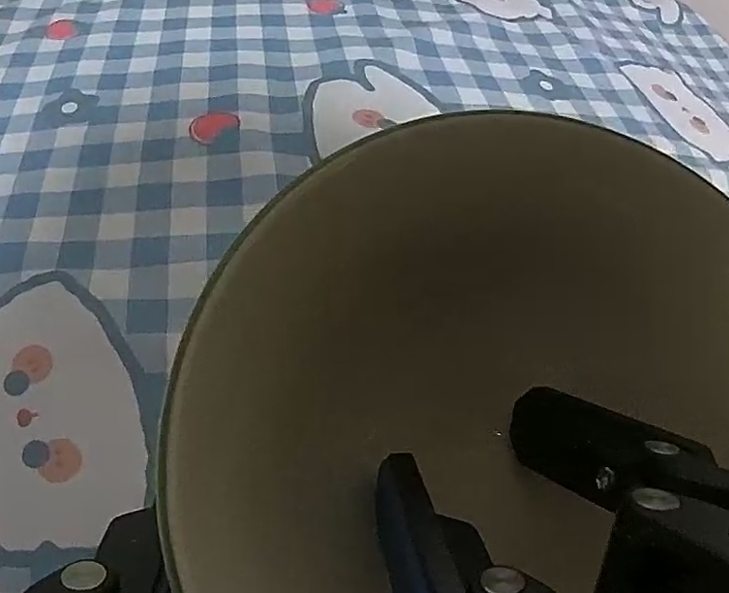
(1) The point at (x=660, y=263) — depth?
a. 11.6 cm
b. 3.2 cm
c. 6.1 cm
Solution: a. 11.6 cm
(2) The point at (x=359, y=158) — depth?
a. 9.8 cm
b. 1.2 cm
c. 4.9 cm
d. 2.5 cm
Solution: a. 9.8 cm
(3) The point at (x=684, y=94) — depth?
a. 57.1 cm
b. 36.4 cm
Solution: b. 36.4 cm
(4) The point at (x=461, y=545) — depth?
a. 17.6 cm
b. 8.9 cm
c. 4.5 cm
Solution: b. 8.9 cm
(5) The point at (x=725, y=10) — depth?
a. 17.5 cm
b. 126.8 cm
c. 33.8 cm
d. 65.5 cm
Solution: d. 65.5 cm
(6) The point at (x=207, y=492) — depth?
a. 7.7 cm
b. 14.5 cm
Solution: a. 7.7 cm
